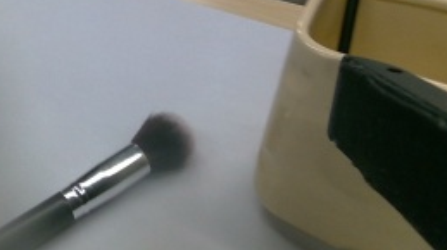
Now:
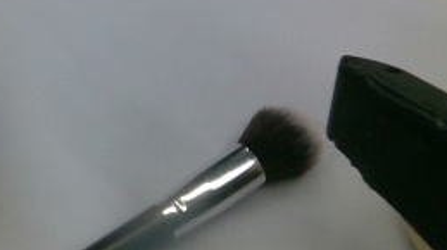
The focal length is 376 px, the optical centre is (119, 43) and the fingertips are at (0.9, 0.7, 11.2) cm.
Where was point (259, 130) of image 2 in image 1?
[147, 130]
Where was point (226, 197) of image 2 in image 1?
[117, 183]
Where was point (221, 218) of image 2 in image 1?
[115, 201]
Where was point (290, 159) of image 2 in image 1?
[172, 153]
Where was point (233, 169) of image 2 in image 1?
[123, 161]
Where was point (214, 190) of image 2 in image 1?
[108, 177]
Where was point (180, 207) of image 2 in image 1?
[79, 192]
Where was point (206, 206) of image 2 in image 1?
[100, 190]
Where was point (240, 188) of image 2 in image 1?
[128, 176]
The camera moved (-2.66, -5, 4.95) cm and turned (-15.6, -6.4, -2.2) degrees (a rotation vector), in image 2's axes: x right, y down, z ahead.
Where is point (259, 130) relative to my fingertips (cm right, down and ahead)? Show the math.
Match in image 1: (147, 130)
Lens distortion: small
Without the rotation = (147, 130) rotated by (15.6, 6.4, 2.2) degrees = (187, 28)
Shift in y = 28 - 130 = -102 px
Pixels from centre = 28 - 43 = -15 px
Depth = (focal length * move down - pixels from centre * move ahead) / shift = (376 * (-5) - (-15) * 4.95) / (-102) = (-1880 - (-74.25)) / (-102) = -1805.75 / (-102) = 17.7 cm
Right of the camera = (x - centre x) * depth / focal length = (259 - 119) * 17.7 / 376 = 6.6 cm
Down from the camera = (y - centre y) * depth / focal length = (130 - 43) * 17.7 / 376 = 4.1 cm
Offset = (right, down, depth) - fingertips = (6.6, 4.1, 17.7) - (0.9, 0.7, 11.2) = (5.7, 3.4, 6.5) cm
Between the fingers? no
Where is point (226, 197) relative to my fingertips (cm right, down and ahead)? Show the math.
Match in image 1: (117, 183)
Lens distortion: small
Without the rotation = (117, 183) rotated by (15.6, 6.4, 2.2) degrees = (155, 76)
Shift in y = 76 - 197 = -121 px
Pixels from centre = 76 - 43 = 33 px
Depth = (focal length * move down - pixels from centre * move ahead) / shift = (376 * (-5) - 33 * 4.95) / (-121) = (-1880 - 163.35) / (-121) = -2043.35 / (-121) = 16.9 cm
Right of the camera = (x - centre x) * depth / focal length = (226 - 119) * 16.9 / 376 = 4.8 cm
Down from the camera = (y - centre y) * depth / focal length = (197 - 43) * 16.9 / 376 = 6.9 cm
Offset = (right, down, depth) - fingertips = (4.8, 6.9, 16.9) - (0.9, 0.7, 11.2) = (3.9, 6.2, 5.7) cm
Between the fingers? no
